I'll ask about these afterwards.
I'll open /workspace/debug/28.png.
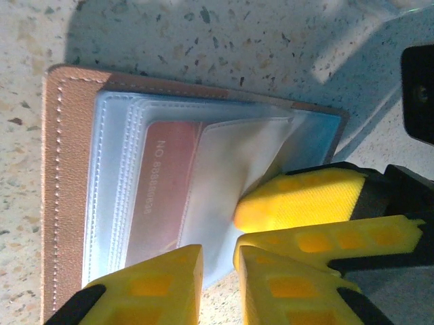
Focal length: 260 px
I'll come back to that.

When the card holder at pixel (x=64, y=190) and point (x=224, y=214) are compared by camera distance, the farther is point (x=224, y=214).
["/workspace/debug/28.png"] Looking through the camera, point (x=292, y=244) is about 0.092m away.
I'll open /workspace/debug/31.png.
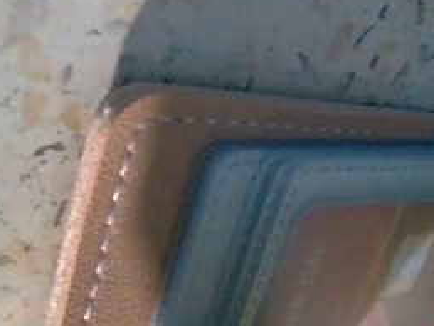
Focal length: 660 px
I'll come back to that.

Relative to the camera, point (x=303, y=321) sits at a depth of 0.086m.
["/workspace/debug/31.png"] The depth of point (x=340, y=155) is 0.078m.
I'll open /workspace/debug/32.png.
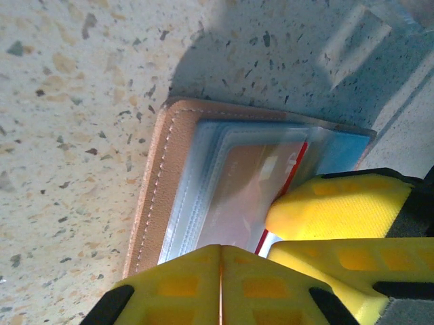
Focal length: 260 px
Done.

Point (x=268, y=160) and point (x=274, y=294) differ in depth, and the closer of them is point (x=274, y=294).
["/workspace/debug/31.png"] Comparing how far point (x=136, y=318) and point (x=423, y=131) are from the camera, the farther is point (x=423, y=131).
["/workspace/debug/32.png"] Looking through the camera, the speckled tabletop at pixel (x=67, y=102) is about 0.058m away.
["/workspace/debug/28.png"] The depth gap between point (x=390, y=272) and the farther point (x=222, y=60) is 0.022m.
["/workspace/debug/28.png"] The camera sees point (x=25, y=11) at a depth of 0.061m.
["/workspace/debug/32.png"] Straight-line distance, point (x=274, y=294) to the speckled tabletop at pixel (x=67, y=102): 0.065m.
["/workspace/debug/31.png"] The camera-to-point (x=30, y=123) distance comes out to 0.063m.
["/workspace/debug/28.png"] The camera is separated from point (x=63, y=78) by 0.069m.
